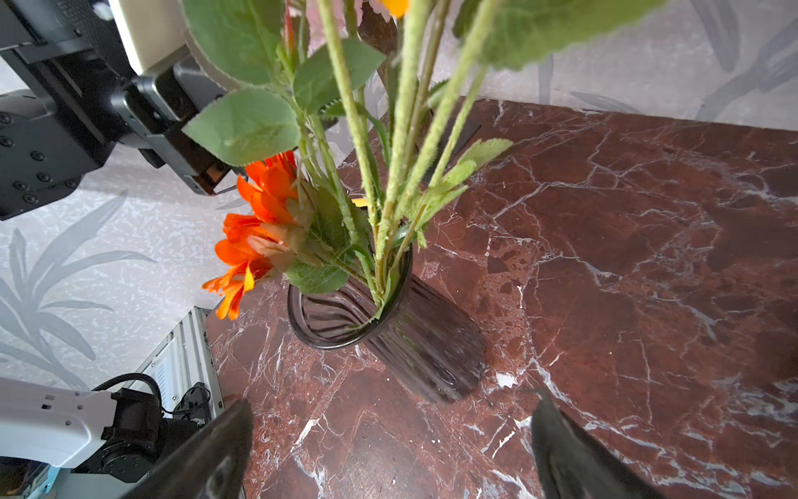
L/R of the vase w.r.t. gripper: right
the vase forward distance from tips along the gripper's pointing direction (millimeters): 109
